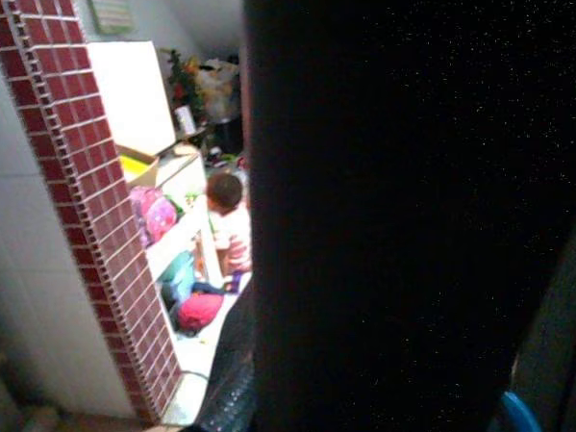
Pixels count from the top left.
the point at (37,214) depth (mm)	807
the point at (507,3) distance from the point at (37,214) (mm)	931
depth to the point at (327,340) (mm)	64
the point at (327,340) to the point at (386,317) straight line (mm)	10
estimated 3D distance, the point at (303,31) to the point at (308,136) (mm)	13
depth reading for the point at (303,31) (mm)	49
the point at (308,136) depth (mm)	52
distance camera to the point at (507,3) (mm)	46
